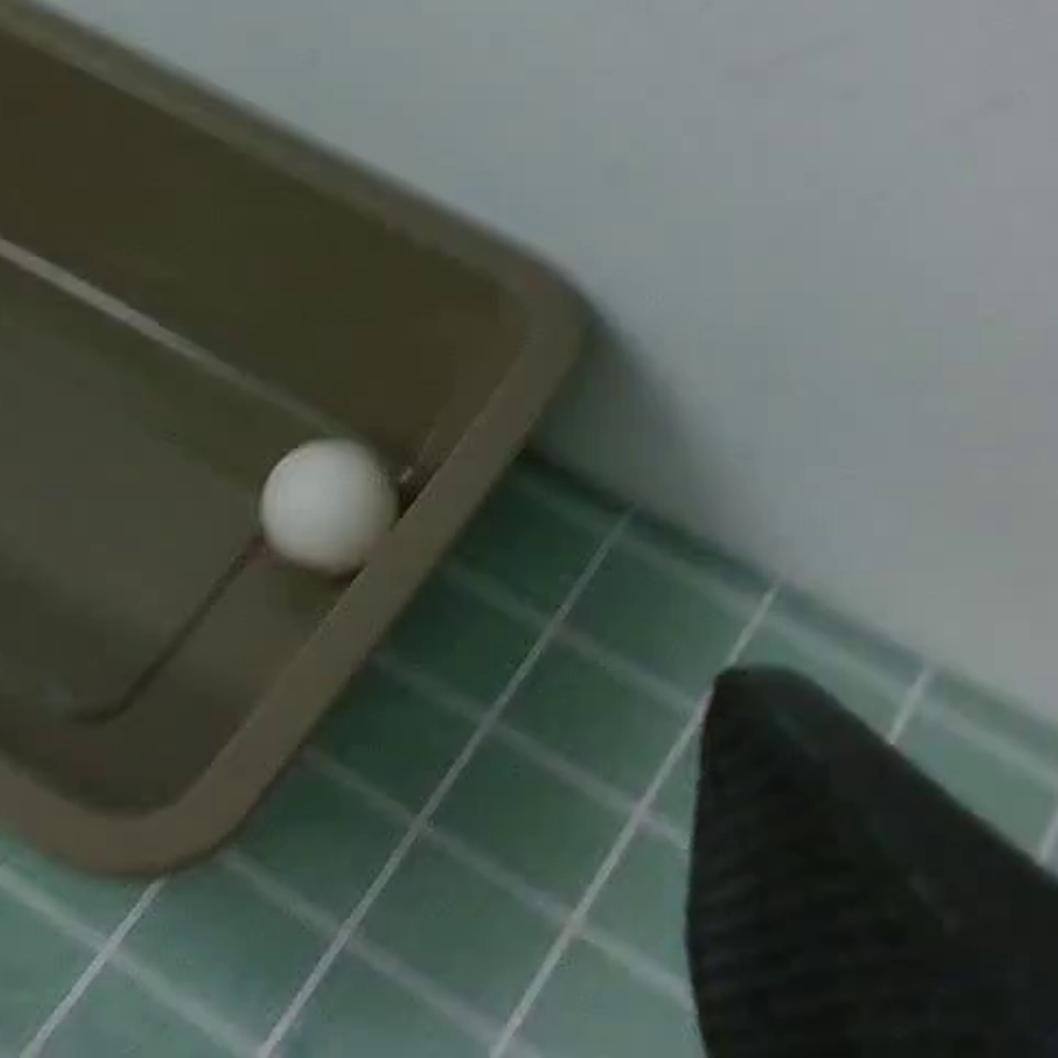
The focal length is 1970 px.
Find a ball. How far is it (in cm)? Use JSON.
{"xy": [331, 488], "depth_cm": 57.2}
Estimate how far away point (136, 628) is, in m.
0.576
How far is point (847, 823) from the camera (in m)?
0.094
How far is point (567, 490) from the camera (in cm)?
62.2
